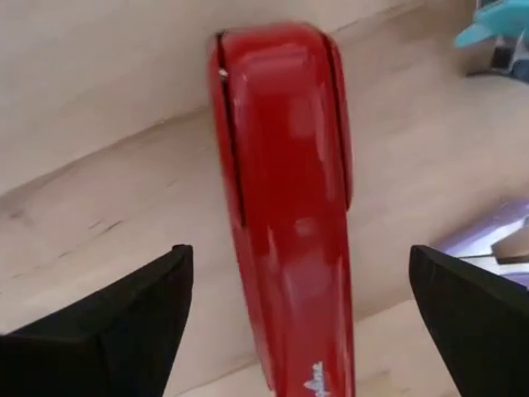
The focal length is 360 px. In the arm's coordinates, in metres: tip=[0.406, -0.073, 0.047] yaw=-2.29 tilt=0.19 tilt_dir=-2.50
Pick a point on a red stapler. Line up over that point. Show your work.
Red stapler: pixel (287, 210)
Going straight down, the gripper lands at: (305, 263)
Error right in the image ~ -0.006 m
Error up in the image ~ 0.017 m
Image right, in the arm's axes = (cos(yaw), sin(yaw)) = (cos(-2.29), sin(-2.29)) = (-0.659, -0.752)
Image up, in the arm's axes = (-sin(yaw), cos(yaw)) = (0.752, -0.659)
Move = error right * image right + error up * image up = -0.006 * (-0.659, -0.752) + 0.017 * (0.752, -0.659) = (0.017, -0.007) m
New position = tip + move = (0.406, -0.073) + (0.017, -0.007) = (0.423, -0.080) m
Length of the move = sqrt(0.017**2 + (-0.007)**2) = 0.018 m
Lined up before moving (within 0.02 m)? 0.018 < 0.02, so yes
